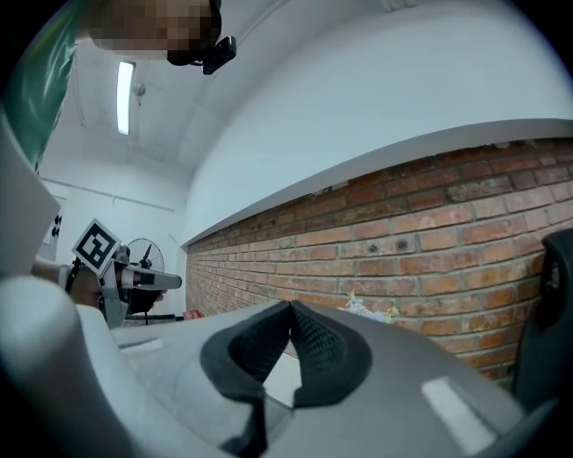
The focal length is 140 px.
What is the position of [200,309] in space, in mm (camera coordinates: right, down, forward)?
(-1021, 948, 1380)

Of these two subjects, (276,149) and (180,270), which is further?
(180,270)

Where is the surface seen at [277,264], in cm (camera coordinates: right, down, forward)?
(-4.2, 16.7, 65.0)

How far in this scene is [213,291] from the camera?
1150 millimetres

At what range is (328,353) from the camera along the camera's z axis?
5.9cm

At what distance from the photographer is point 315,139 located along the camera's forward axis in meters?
0.431

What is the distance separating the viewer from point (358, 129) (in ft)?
1.067

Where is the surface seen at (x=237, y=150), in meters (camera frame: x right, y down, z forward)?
(-0.365, -0.581, 0.945)

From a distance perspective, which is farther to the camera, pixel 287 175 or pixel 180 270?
pixel 180 270

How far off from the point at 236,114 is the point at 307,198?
5.258 feet

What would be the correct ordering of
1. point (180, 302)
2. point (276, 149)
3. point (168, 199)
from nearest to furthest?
point (276, 149) < point (180, 302) < point (168, 199)

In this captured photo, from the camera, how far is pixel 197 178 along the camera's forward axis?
2.095 metres

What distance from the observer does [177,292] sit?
209.2 centimetres

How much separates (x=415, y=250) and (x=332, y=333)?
1.331 ft

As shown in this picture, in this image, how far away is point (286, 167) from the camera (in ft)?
1.677

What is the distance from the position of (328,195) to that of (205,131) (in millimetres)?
2508

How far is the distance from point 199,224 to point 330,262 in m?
1.346

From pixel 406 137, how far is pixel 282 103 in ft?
2.414

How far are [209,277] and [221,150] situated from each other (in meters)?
1.327

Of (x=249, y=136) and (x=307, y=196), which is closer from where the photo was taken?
(x=307, y=196)

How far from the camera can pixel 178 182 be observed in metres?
2.482

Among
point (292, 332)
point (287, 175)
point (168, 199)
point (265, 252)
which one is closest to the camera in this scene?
point (292, 332)

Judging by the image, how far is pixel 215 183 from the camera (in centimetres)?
116.1
